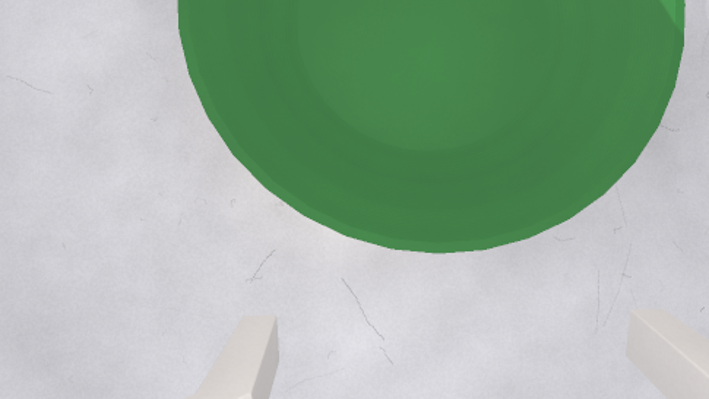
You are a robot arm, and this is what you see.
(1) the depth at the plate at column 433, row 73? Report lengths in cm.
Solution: 17.3 cm
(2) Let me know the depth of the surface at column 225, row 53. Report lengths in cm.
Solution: 15.6 cm
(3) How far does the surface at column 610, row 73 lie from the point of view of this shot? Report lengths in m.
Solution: 0.164 m
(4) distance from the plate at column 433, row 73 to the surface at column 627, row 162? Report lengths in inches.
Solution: 2.6 in
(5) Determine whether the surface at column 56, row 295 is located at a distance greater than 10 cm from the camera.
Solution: yes
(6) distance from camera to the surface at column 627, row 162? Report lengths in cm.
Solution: 15.2 cm
